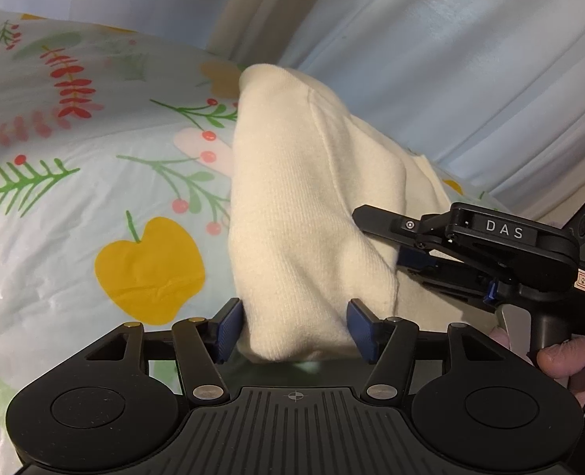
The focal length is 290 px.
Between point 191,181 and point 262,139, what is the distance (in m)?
0.06

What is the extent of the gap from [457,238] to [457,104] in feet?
1.32

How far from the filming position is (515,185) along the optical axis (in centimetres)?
54.8

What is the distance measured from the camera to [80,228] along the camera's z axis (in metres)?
0.14

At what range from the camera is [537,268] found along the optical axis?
0.385ft

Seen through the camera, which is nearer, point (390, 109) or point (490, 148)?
point (390, 109)

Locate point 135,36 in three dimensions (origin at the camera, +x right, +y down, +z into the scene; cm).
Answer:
(-18.0, -22.9, 24.2)

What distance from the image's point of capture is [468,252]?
0.14 meters

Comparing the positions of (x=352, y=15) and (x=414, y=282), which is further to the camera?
(x=352, y=15)

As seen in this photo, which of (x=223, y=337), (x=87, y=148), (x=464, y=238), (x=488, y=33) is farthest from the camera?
(x=488, y=33)

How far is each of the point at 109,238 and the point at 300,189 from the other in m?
0.11

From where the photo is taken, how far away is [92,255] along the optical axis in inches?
5.31

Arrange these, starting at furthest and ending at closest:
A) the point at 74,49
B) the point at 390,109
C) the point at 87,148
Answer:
the point at 390,109, the point at 74,49, the point at 87,148

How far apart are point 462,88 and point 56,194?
20.83 inches

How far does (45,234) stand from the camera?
0.404 ft

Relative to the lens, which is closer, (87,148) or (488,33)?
(87,148)

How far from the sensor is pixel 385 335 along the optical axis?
96mm

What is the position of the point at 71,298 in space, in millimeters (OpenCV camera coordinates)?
(-113, 32, 118)

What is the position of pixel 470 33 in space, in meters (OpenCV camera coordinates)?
(0.255, -0.292, 0.286)

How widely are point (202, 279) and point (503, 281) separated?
0.19 m

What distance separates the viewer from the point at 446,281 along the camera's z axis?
7.78 inches

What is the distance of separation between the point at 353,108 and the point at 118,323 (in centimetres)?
43.0

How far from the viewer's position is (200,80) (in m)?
0.26
